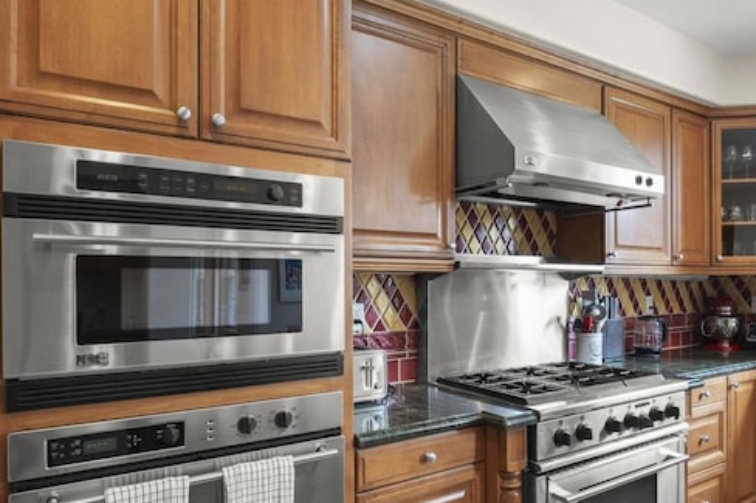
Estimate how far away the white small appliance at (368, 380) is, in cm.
205.7
